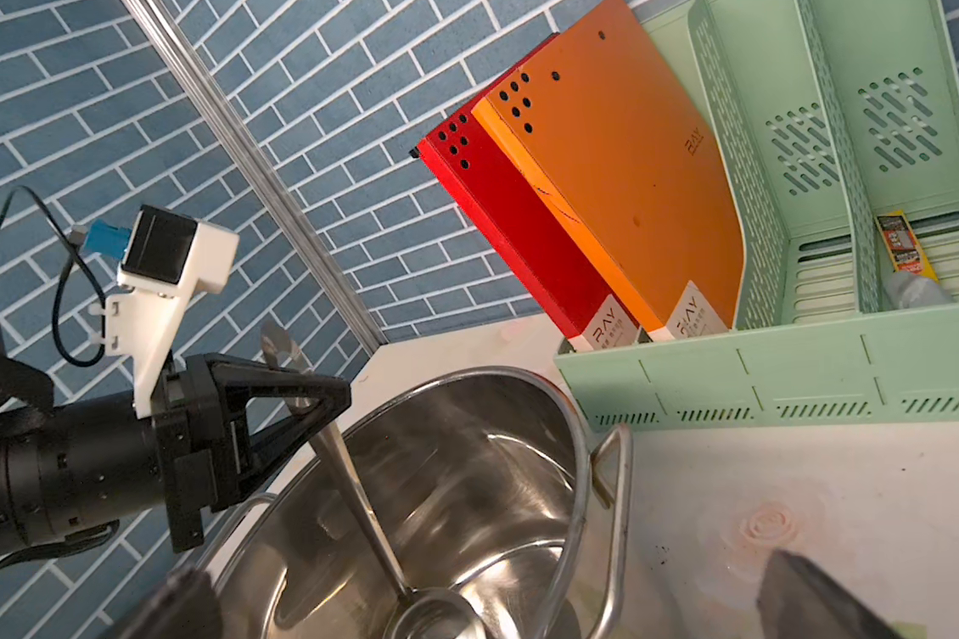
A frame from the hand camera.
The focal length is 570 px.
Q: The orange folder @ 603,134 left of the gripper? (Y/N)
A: N
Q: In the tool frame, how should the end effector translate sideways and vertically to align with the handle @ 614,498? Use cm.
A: 6.2cm to the right, 11.9cm down
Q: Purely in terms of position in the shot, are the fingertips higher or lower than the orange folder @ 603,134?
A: lower
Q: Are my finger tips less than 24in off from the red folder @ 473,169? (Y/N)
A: Y
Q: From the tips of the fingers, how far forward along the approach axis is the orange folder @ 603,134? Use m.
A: 0.395m
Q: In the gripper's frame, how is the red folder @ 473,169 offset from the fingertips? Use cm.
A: 0.3cm to the left, 6.0cm down, 38.4cm forward
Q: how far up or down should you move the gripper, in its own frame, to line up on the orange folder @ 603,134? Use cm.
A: 3.6cm down
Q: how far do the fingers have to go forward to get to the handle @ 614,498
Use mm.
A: 125mm
